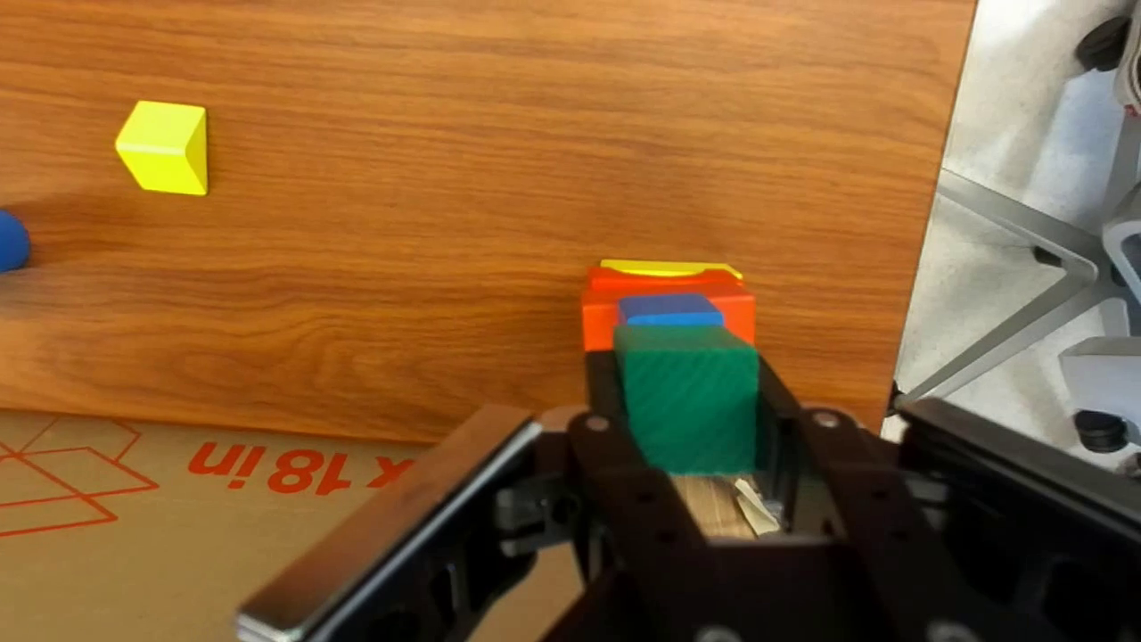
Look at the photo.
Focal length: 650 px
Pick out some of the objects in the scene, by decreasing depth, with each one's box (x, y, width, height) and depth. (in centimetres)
cardboard box: [0, 414, 751, 228], 30.6 cm
yellow block: [600, 259, 143, 20], 30.2 cm
yellow block: [115, 101, 93, 94], 28.8 cm
red block: [581, 283, 174, 68], 23.4 cm
blue block: [618, 293, 106, 32], 20.8 cm

